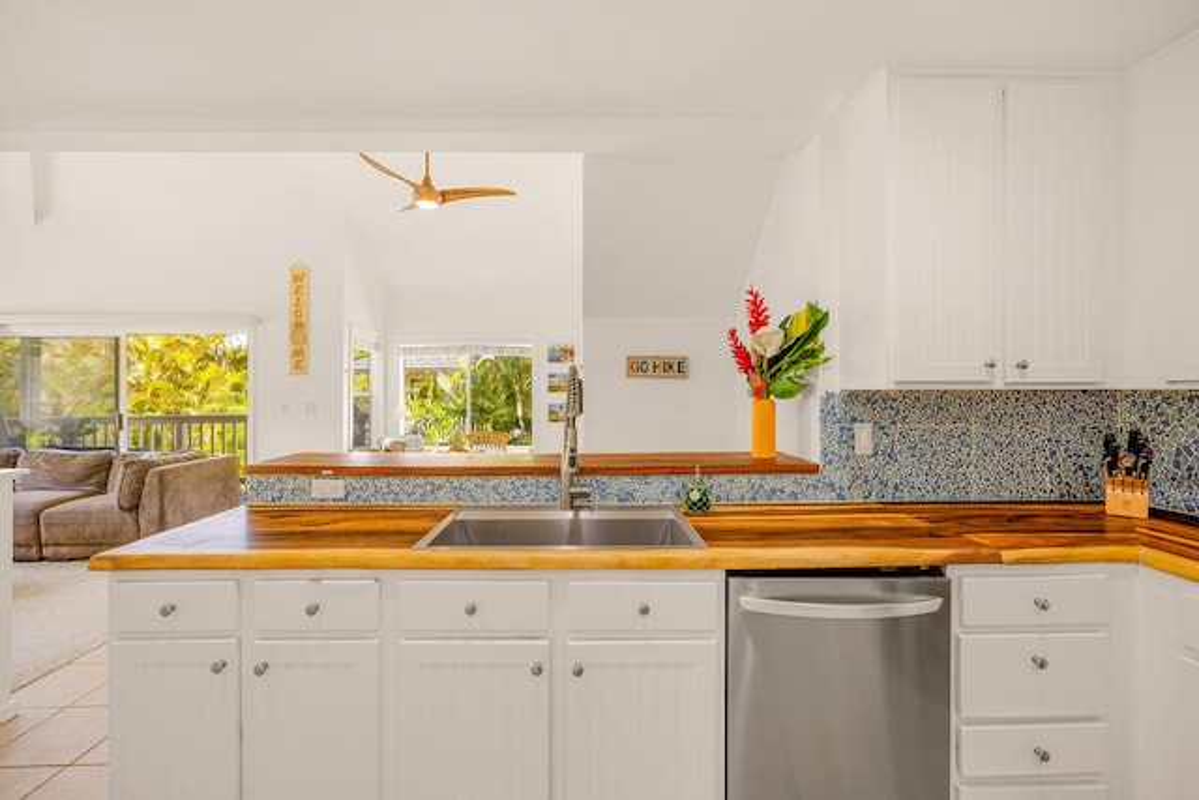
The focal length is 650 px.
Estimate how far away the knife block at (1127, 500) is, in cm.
218.8
